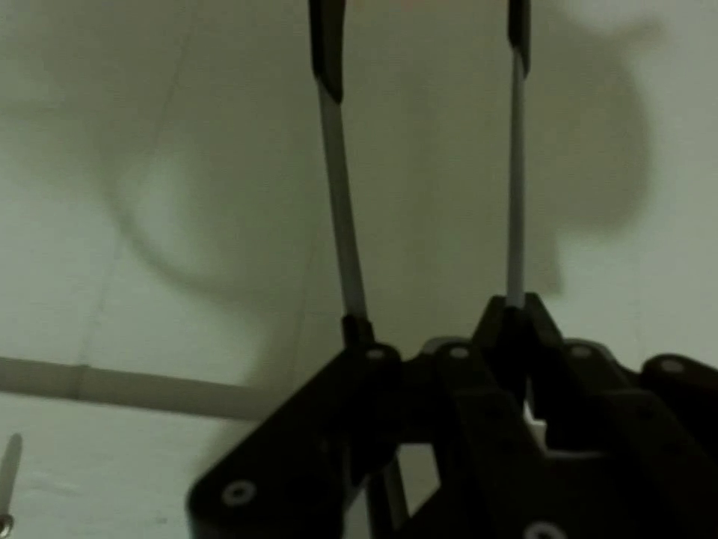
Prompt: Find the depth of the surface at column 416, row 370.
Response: The depth is 11.8 centimetres.

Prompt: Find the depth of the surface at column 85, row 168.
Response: The depth is 26.5 centimetres.

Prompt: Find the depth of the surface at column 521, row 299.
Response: The depth is 16.1 centimetres.

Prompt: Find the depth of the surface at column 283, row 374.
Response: The depth is 24.2 centimetres.

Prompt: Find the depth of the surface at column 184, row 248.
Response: The depth is 25.7 centimetres.

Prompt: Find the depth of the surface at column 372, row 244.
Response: The depth is 26.9 centimetres.

